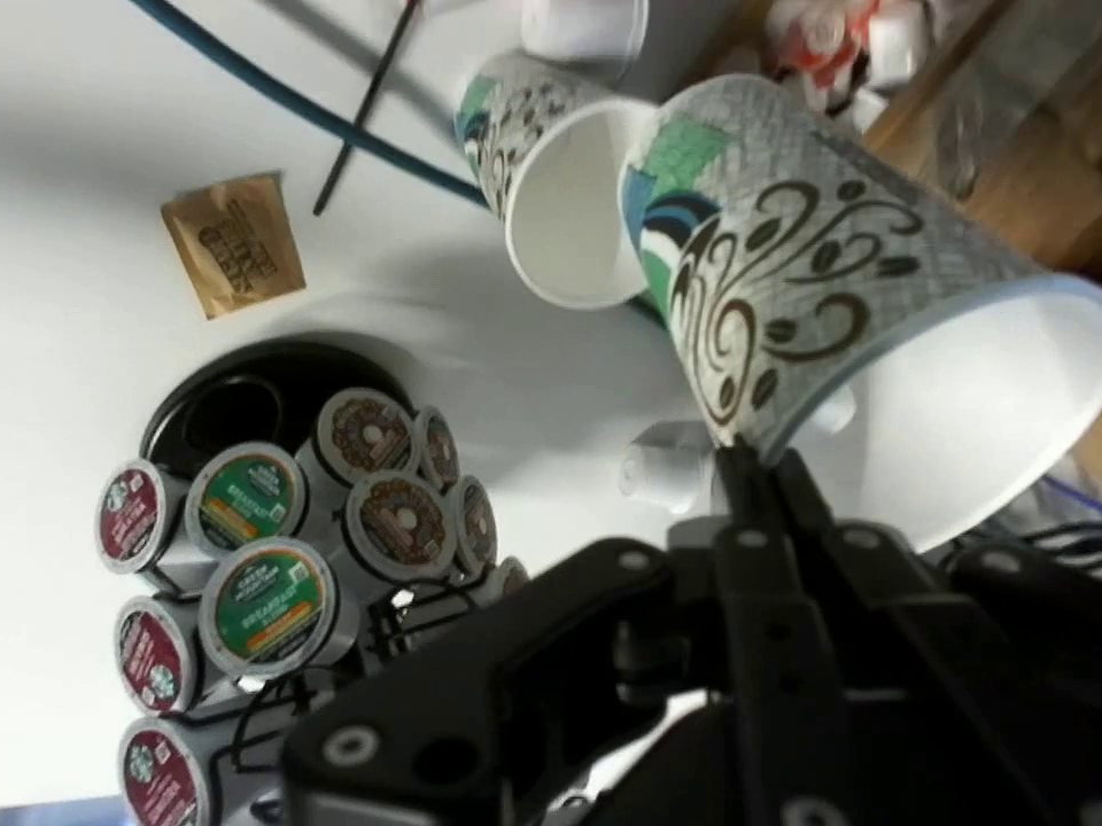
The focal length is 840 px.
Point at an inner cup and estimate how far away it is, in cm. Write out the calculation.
Position in the image: (573, 254)
Opposite edges: (573, 307), (584, 107)
Size in the image = sqrt((584 - 573)^2 + (307 - 107)^2) = 200 px
Real size ≈ 7.6 cm
Distance = focal length * real size / size in the image = 840 * 7.6 / 200 = 31.9 cm
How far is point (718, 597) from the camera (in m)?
0.11
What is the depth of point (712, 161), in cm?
20.1
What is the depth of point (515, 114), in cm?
33.5
